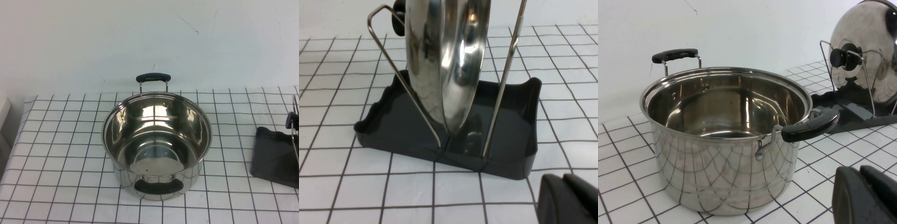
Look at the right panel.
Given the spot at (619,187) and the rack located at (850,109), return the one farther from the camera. rack located at (850,109)
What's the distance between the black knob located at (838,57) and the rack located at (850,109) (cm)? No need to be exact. 13
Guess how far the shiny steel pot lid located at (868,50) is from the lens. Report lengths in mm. 534
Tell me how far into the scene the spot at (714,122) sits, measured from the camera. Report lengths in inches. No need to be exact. 20
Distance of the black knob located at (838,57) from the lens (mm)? 563
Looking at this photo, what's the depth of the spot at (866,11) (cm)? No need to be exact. 53
